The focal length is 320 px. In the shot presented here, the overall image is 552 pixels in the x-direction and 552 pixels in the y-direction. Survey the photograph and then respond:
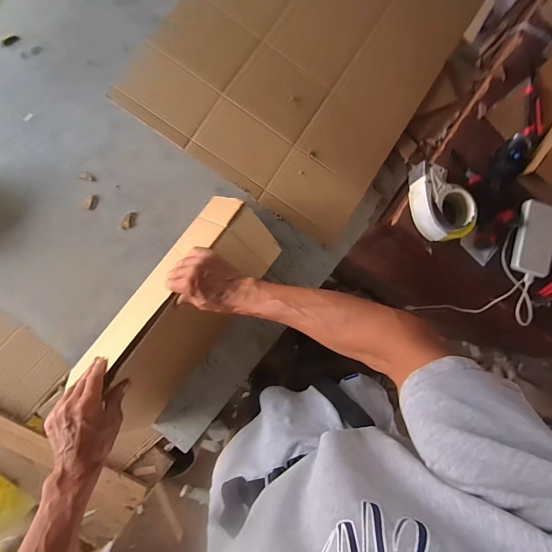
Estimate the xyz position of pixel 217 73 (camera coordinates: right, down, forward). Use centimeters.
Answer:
(-12.4, -44.4, 68.4)

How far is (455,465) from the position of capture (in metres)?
0.24

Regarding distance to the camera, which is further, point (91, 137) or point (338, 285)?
point (338, 285)

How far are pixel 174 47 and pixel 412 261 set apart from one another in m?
0.74

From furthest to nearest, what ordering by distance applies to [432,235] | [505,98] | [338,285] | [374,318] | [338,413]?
[338,285] > [505,98] > [432,235] > [338,413] > [374,318]

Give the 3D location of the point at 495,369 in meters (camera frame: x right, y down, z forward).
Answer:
(1.046, 0.441, 1.461)

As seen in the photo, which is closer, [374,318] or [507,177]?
[374,318]

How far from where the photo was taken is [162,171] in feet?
2.31

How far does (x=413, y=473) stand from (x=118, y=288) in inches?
24.60

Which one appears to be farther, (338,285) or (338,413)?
(338,285)

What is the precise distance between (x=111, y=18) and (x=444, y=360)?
0.94 m

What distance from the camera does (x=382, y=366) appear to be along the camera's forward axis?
0.37m

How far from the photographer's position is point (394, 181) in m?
0.76

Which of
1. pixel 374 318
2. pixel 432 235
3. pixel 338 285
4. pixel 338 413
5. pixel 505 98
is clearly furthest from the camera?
pixel 338 285

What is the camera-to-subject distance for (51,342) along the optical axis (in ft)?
2.22

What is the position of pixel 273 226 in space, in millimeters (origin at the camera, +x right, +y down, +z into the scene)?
(-1, -115, 726)

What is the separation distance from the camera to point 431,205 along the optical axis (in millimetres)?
622

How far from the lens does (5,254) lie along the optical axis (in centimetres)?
68.3

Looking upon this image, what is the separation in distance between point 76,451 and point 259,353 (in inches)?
13.95

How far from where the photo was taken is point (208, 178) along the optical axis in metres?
0.71

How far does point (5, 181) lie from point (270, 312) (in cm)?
65.4

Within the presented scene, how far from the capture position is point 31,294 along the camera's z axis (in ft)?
2.22

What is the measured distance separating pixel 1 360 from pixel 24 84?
22.72 inches
